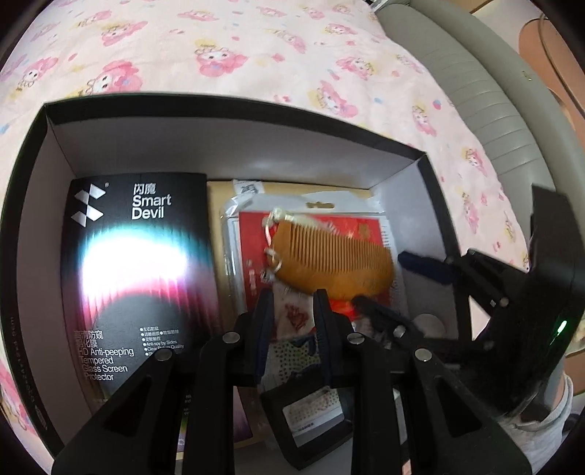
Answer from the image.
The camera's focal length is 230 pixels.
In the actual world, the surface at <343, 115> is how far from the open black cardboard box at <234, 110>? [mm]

roughly 265 millimetres

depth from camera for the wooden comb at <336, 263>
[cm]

roughly 15.7 centimetres

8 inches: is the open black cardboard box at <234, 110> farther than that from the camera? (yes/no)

no

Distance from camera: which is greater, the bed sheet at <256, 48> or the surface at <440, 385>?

the bed sheet at <256, 48>

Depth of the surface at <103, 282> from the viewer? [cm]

roughly 9.6 centimetres

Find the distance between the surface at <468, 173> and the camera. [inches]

roughly 15.1 inches

